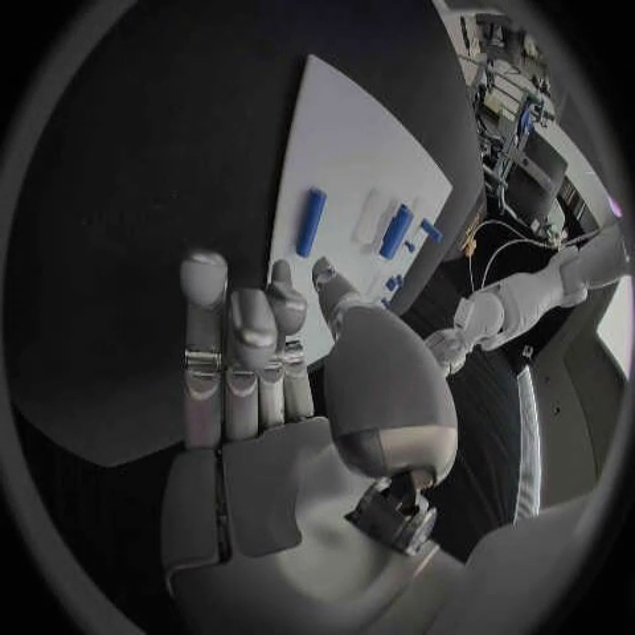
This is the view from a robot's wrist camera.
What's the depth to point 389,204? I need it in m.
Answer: 0.196
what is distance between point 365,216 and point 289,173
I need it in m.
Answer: 0.109
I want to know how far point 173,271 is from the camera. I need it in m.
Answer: 0.107
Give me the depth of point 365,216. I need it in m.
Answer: 0.188
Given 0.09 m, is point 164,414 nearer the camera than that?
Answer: No.
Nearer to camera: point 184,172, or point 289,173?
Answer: point 184,172
